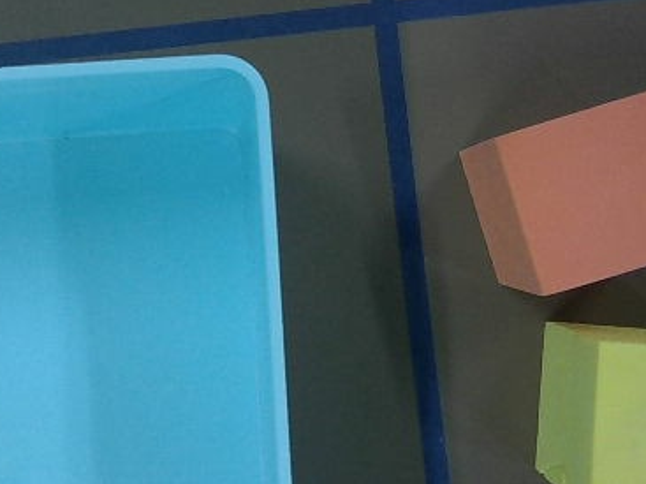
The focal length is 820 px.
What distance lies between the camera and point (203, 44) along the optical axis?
0.354 meters

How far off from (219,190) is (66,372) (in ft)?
0.342

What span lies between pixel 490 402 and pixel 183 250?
149mm

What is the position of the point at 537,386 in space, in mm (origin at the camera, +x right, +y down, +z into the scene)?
(93, 63, 370)

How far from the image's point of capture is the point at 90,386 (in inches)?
13.99

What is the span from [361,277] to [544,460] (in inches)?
4.28

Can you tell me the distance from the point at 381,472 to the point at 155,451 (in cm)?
9.9

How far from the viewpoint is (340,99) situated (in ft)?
1.178

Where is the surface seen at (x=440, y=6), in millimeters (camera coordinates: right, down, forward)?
(52, -104, 360)

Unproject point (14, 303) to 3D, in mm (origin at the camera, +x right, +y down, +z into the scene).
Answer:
(-135, 27, 352)

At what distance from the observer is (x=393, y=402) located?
366mm

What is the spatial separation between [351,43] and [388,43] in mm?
16

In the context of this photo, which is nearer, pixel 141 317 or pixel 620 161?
pixel 620 161

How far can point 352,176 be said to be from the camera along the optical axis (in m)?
0.361

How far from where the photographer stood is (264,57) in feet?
1.169

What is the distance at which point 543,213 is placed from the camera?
0.309 metres

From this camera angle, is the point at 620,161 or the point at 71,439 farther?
the point at 71,439

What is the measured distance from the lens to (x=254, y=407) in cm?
36.0

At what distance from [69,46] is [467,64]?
176 mm

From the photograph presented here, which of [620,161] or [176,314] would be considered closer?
[620,161]

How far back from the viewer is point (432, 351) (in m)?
0.366
